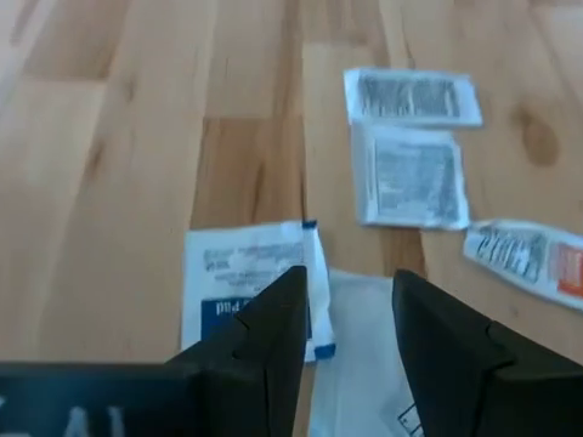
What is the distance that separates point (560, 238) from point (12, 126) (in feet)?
0.76

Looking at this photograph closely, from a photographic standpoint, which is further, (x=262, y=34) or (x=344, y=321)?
(x=262, y=34)

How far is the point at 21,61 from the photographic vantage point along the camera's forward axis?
192 millimetres

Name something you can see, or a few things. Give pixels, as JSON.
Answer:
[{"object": "small packets", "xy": [249, 291]}]

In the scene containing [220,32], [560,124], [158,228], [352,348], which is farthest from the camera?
[220,32]

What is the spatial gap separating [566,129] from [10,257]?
0.24 metres

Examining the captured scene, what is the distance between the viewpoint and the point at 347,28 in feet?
0.69

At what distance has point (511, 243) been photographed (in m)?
0.15

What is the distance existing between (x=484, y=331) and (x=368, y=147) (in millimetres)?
115

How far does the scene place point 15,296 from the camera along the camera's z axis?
139mm

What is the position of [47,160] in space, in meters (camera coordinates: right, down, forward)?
(-0.097, -0.023, 0.165)

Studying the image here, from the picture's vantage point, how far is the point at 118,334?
0.13m

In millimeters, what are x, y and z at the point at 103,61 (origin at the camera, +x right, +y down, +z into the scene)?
(-89, -75, 194)

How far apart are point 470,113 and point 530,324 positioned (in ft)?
0.33

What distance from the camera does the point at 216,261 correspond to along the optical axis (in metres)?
0.14

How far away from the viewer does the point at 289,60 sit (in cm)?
19.7

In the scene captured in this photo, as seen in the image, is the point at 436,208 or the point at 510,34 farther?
the point at 510,34

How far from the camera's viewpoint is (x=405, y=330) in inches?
3.67
